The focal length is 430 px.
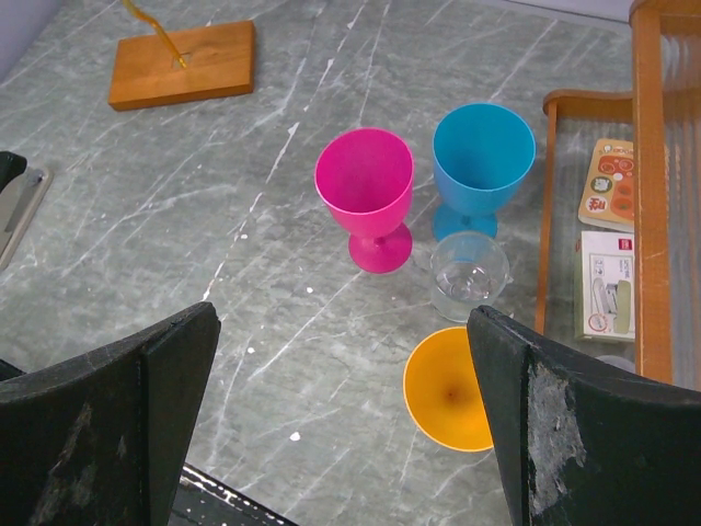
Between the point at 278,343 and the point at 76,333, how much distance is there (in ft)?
0.846

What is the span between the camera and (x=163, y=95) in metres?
0.606

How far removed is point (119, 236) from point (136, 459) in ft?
1.777

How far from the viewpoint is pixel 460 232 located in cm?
38.3

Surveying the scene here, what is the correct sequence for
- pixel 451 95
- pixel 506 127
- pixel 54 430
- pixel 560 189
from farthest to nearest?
pixel 451 95
pixel 560 189
pixel 506 127
pixel 54 430

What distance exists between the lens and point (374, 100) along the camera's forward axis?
22.92 inches

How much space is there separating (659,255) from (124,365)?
35.3cm

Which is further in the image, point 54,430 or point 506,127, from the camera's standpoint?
point 506,127

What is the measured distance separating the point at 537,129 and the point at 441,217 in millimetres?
172

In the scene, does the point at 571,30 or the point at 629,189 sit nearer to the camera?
the point at 629,189

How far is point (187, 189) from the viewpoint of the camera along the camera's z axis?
57.0 cm

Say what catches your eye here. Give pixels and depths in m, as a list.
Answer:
- bench [165, 219]: 0.559 m

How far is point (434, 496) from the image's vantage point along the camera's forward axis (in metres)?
0.417

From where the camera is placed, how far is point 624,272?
427 millimetres

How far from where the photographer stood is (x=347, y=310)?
48.9 cm

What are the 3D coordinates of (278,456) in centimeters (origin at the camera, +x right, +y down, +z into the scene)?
(-8.3, 20.5, 44.7)

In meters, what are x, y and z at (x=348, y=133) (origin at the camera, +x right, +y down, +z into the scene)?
(-0.008, -0.109, 0.370)

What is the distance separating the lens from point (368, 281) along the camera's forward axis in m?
0.498
